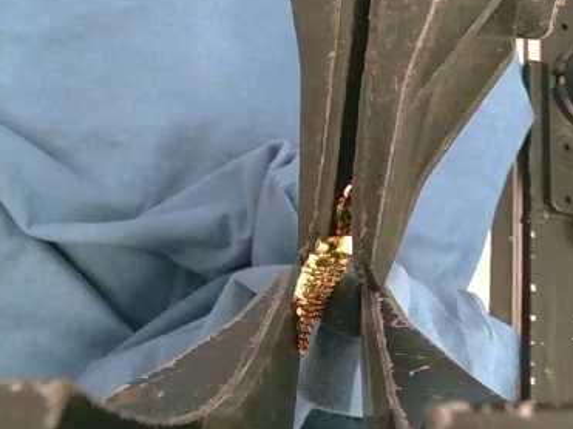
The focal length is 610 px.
**Question:** Figure out whether the surface at (x=368, y=167) or the surface at (x=88, y=99) is nearer the camera.
A: the surface at (x=368, y=167)
B: the surface at (x=88, y=99)
**Answer:** A

**Question:** Figure out whether the surface at (x=329, y=196) or the surface at (x=207, y=13) is nearer the camera.
A: the surface at (x=207, y=13)
B: the surface at (x=329, y=196)
**Answer:** B

**Question:** Figure out whether the surface at (x=562, y=372) or the surface at (x=64, y=374) is nearer the camera.
A: the surface at (x=64, y=374)
B: the surface at (x=562, y=372)
**Answer:** A

**Question:** Tell me the distance from the viewpoint to the surface at (x=250, y=6).
A: 37 cm
B: 80 cm
**Answer:** A

**Question:** Roughly how far is the surface at (x=64, y=374) from the surface at (x=562, y=372) in the actual scene?
A: 31 cm
B: 16 cm
**Answer:** A

**Question:** Estimate how far the surface at (x=250, y=6) lies from the surface at (x=329, y=196) in the physical scene.
A: 28 cm
B: 46 cm
C: 75 cm
D: 18 cm
**Answer:** A

